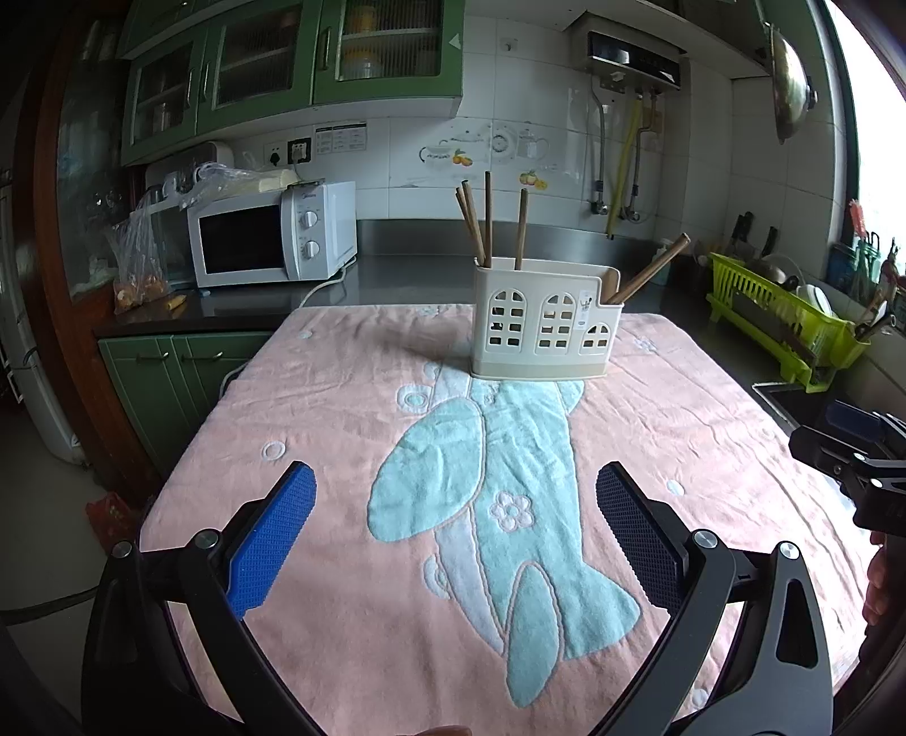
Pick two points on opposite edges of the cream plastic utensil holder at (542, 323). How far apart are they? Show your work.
True size ≈ 15.8 cm
Edges: (544, 379), (551, 261)
Apparent size = √((551 − 544)² + (379 − 261)²) = 118 px
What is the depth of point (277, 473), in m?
0.289
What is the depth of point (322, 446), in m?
0.326
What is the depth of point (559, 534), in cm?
25.4
